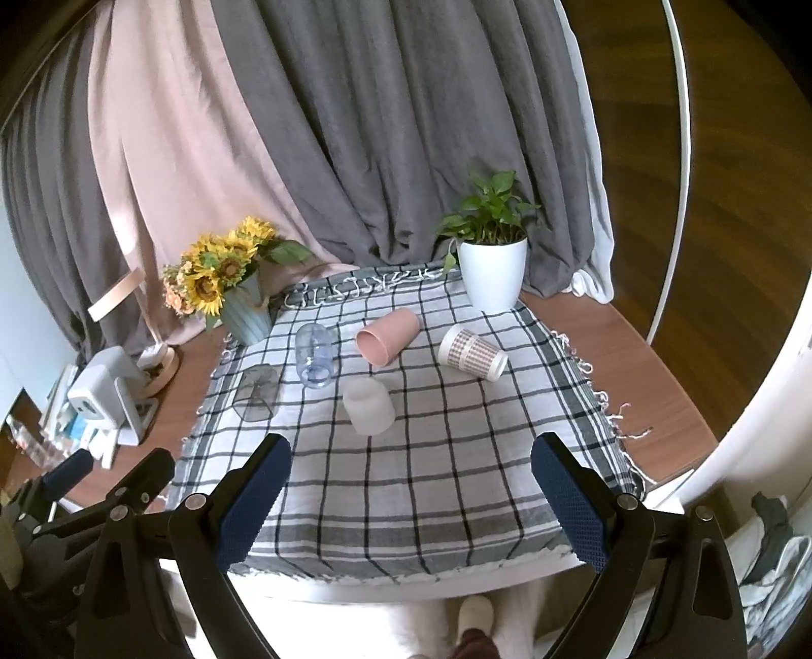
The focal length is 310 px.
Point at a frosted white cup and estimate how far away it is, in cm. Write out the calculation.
Position in the image: (368, 403)
Edge pixels: (358, 376), (377, 433)
Size in pixels = sqrt((377 - 358)^2 + (433 - 376)^2) = 60 px
Real size ≈ 8.6 cm
Distance from the camera = focal length * real size / size in pixels = 310 * 8.6 / 60 = 44.4 cm
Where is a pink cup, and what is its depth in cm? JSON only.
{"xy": [384, 337], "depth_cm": 51.4}
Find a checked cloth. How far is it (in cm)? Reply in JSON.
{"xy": [441, 492], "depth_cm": 35.4}
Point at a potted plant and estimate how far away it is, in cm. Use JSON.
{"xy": [488, 234], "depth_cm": 55.9}
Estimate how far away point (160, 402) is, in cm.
56.8
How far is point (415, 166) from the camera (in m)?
0.552
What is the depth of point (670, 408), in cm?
36.7
